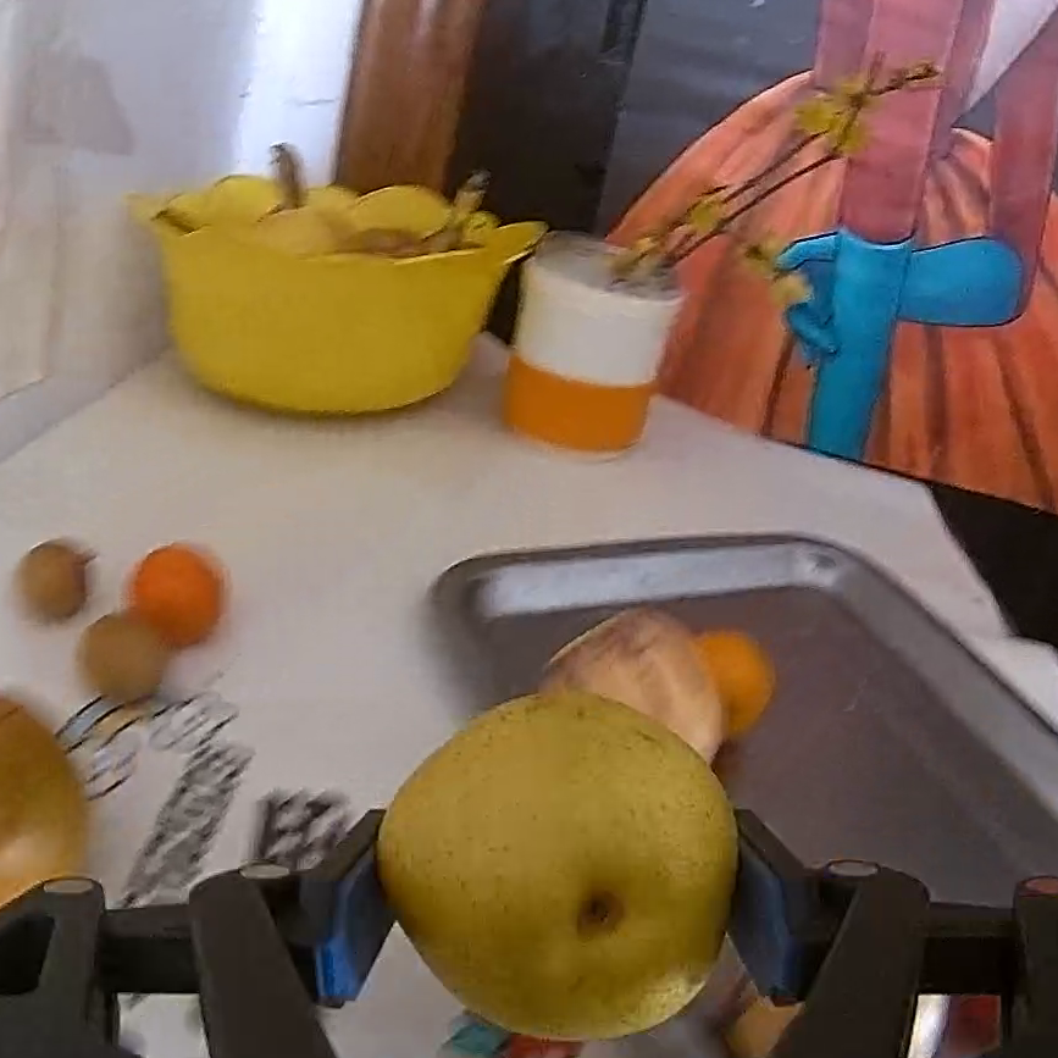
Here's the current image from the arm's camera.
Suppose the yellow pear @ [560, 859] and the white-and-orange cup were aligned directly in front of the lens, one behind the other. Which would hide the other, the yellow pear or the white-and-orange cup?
the yellow pear
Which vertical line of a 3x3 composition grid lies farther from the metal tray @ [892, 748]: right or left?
left
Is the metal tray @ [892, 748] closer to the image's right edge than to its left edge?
yes
